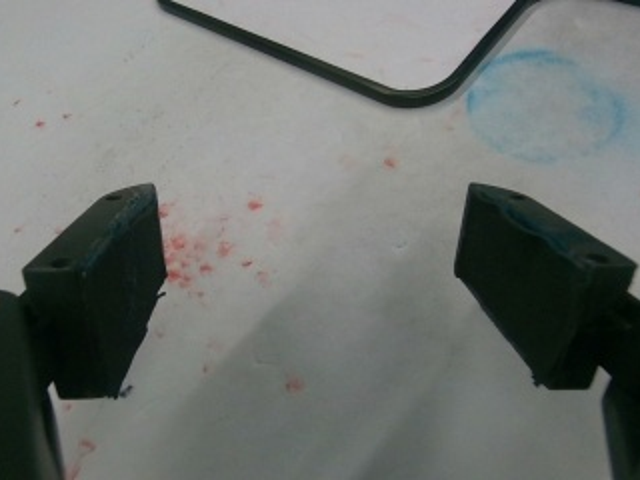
**Question:** Say how far point <639, 137> is from point <537, 25>. Give it in inches. Roughly is fine.
**Answer:** 2 inches

**Question:** Less than 9.4 inches between the lens and point <587, 191>?
[A] Yes
[B] No
**Answer:** [A]

**Question:** How far into the scene is point <479, 197>, counting from the camera?
[A] 5 inches
[B] 4 inches
[C] 10 inches
[D] 7 inches
**Answer:** [B]

**Question:** Point <17, 163> is how far from the camera?
[A] 11 inches
[B] 7 inches
**Answer:** [B]

